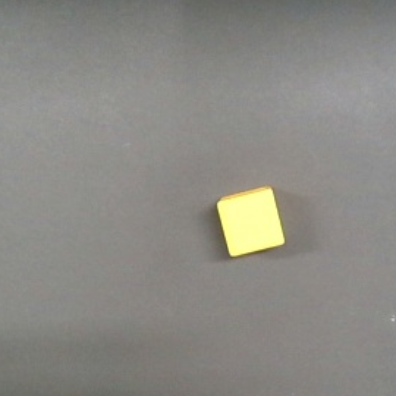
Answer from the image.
Width-wise, the block @ 250,222 comes in at 0.054 m.
